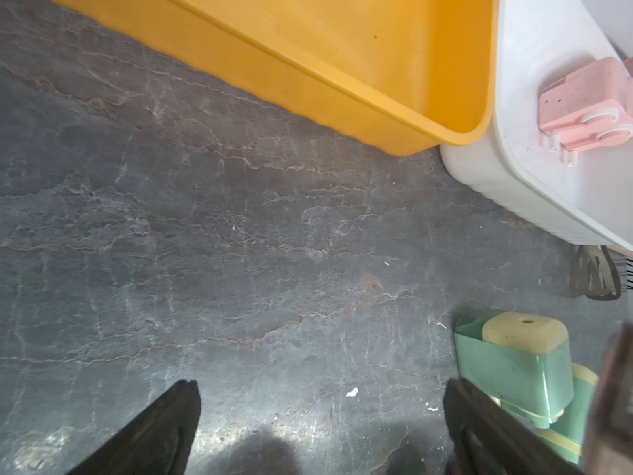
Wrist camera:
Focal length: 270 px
Input: How far must the jaws travel forward to reach the level of the yellow bin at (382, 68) in centimeters? Just the number.
Output: 22.9
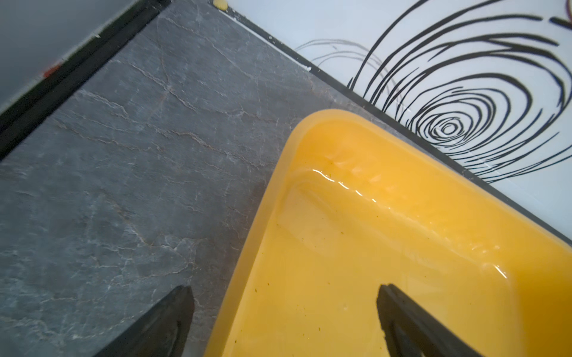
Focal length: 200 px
Input: How far must the jaws travel forward to reach the level of the yellow tray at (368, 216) in centimeters? Just the number.
Output: 11.1
